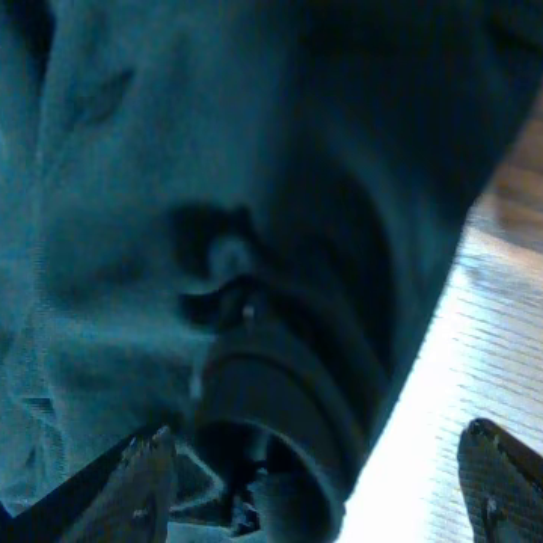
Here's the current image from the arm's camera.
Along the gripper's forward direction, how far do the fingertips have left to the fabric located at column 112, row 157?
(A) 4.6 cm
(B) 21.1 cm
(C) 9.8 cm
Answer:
(A)
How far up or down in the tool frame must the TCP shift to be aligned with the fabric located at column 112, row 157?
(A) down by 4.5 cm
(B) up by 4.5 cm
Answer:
(B)
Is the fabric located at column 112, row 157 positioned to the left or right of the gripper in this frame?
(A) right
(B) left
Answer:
(B)
